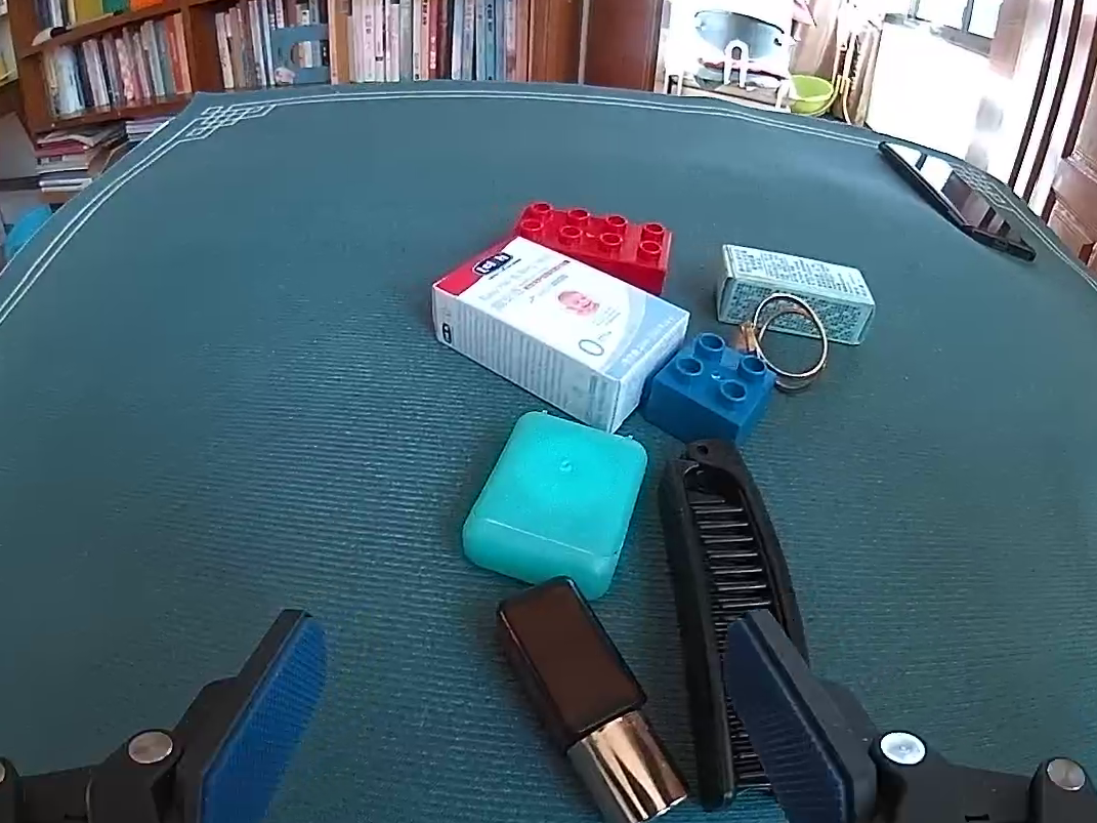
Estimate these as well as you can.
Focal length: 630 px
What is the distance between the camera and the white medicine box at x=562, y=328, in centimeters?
about 19.1 centimeters
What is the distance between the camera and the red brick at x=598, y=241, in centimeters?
about 23.4 centimeters
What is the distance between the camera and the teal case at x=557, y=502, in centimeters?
about 15.9 centimeters
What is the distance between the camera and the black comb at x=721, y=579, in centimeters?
about 14.8 centimeters
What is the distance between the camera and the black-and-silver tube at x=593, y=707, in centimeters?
about 12.2 centimeters
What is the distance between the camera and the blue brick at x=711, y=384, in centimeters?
about 18.7 centimeters
